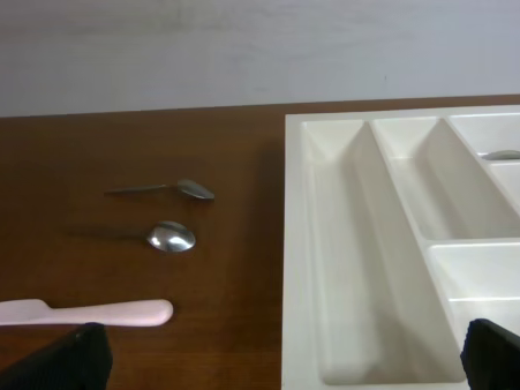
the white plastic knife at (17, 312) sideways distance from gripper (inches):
8.0 left
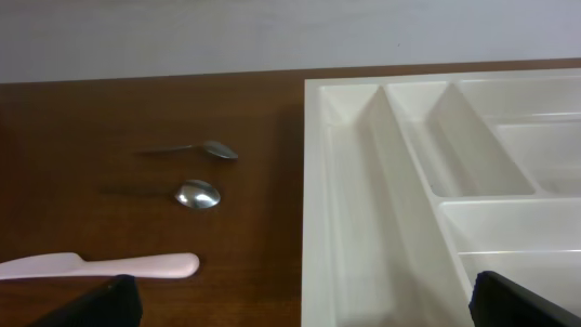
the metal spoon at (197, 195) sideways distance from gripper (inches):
4.1 left
